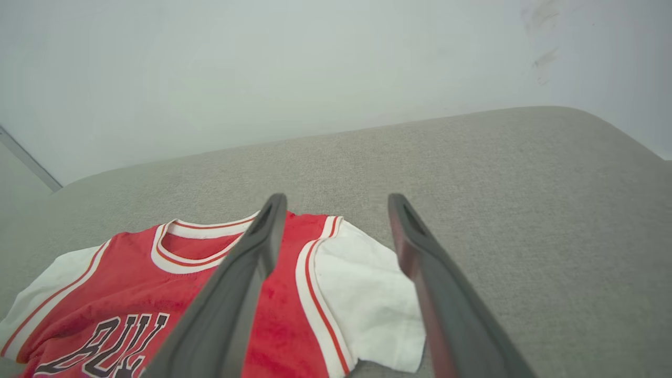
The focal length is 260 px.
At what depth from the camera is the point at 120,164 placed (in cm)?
75.8

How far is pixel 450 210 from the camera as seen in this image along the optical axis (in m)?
0.261

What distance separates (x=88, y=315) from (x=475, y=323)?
1.104 feet

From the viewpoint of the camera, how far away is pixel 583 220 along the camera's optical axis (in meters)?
0.227

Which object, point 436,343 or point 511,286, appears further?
point 511,286

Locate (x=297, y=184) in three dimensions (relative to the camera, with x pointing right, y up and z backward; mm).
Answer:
(-50, 3, -345)

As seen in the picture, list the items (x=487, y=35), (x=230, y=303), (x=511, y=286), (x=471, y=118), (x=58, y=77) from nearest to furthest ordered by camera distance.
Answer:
(x=230, y=303), (x=511, y=286), (x=471, y=118), (x=487, y=35), (x=58, y=77)

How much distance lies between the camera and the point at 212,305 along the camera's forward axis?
62 millimetres

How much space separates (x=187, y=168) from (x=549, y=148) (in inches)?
22.06

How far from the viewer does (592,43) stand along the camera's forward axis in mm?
468

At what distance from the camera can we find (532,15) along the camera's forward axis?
1.487 ft

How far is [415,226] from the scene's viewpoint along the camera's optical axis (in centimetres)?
9.1

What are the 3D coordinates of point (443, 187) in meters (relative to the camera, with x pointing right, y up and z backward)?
(0.122, -0.002, -0.287)

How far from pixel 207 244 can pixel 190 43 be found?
47.5 centimetres

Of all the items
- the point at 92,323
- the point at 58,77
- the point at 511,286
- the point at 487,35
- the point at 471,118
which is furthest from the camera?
the point at 58,77

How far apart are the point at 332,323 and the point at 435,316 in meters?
0.143

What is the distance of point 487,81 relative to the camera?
0.533 m

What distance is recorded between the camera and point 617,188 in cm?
24.7

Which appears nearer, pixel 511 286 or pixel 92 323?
pixel 511 286

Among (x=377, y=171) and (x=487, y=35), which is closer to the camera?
(x=377, y=171)

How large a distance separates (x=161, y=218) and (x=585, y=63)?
81.7 centimetres

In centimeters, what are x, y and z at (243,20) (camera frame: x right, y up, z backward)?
(-18.2, 33.0, -49.9)

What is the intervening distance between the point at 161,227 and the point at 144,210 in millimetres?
87
